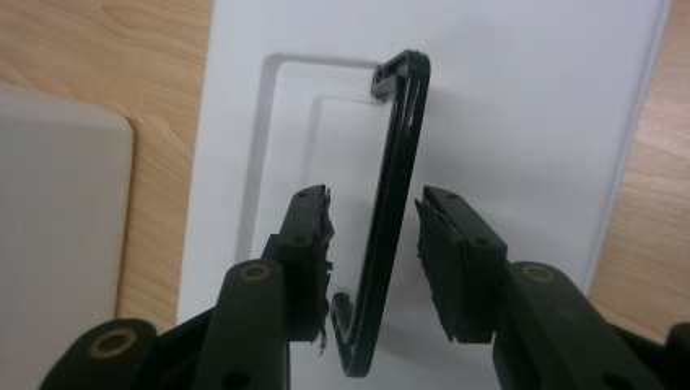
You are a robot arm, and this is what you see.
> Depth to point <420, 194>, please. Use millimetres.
The camera is 141 millimetres from point <420, 194>.
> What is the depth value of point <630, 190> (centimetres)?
That's 13.4 centimetres.
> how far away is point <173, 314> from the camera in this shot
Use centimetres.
That's 22.1 centimetres.
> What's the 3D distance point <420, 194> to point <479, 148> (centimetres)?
That's roughly 2.8 centimetres.
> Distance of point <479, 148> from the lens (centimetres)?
I'd say 13.2 centimetres.
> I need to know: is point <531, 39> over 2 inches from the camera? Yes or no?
yes
